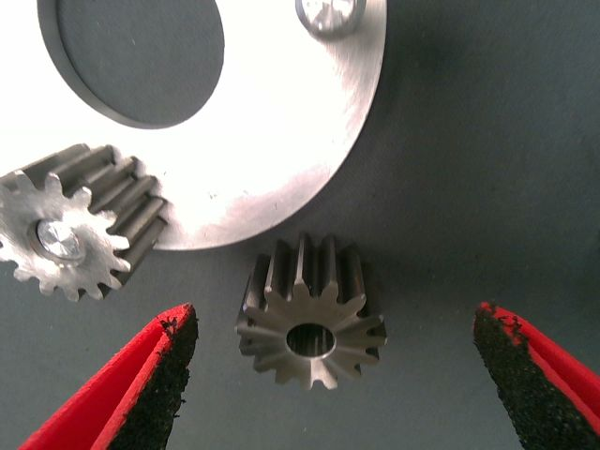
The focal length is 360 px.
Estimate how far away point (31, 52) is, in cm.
10.0
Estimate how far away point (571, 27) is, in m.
0.101
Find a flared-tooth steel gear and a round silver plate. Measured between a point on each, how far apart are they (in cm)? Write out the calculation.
Flared-tooth steel gear: at (307, 327), depth ≈ 12.7 cm
Round silver plate: at (279, 122), depth ≈ 10.8 cm
Gap in the image plane ≈ 6.8 cm
Depth gap = 12.7 - 10.8 = 1.9 cm
Distance = sqrt(gap in the image plane^2 + depth gap^2) = sqrt(6.8^2 + 1.9^2) = 7.1 cm
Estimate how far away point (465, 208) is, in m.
0.128
